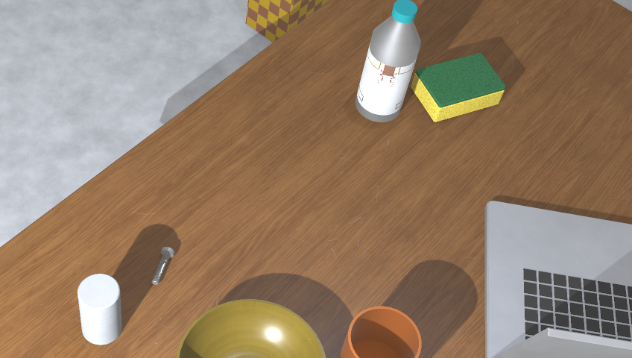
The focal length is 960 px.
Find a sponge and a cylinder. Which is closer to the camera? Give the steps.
Sponge: pixel (457, 86), depth ≈ 133.0 cm
Cylinder: pixel (100, 309), depth ≈ 100.0 cm
Depths: 100.0 < 133.0
Closer to the camera: cylinder
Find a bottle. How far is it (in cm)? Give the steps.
Location: (389, 64)
Edge pixels: (367, 54), (413, 66)
Size in pixels = √((413 - 367)² + (66 - 54)²) = 48 px
True size ≈ 6.2 cm
Depth = focal length · true size / size in pixels = 960 · 6.2 / 48 = 124.0 cm
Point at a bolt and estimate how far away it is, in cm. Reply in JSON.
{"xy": [162, 263], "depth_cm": 112.4}
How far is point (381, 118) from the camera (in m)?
1.315
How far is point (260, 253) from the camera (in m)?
1.165
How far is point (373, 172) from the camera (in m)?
1.265
